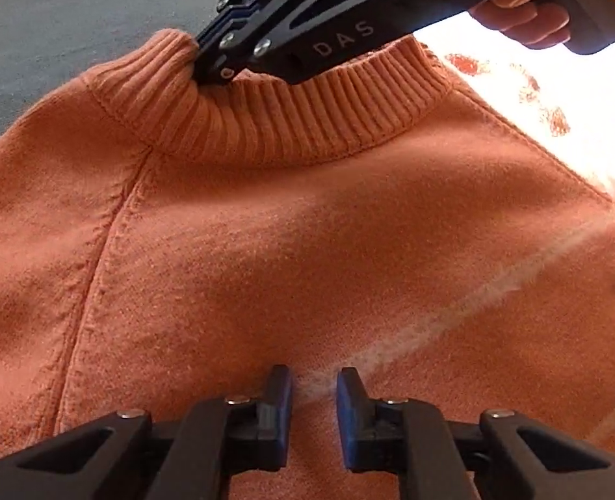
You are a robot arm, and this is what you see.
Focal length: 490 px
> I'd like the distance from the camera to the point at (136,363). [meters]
I'd say 0.139 meters.
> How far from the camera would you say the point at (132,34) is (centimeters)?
Somewhere near 21.8 centimeters.
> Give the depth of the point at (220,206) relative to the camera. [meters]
It's about 0.179 meters away.
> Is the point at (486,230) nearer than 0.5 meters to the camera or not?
Yep.
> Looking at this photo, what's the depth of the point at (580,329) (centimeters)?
Estimated at 21.1 centimeters.
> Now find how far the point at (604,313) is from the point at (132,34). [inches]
About 11.3 inches.
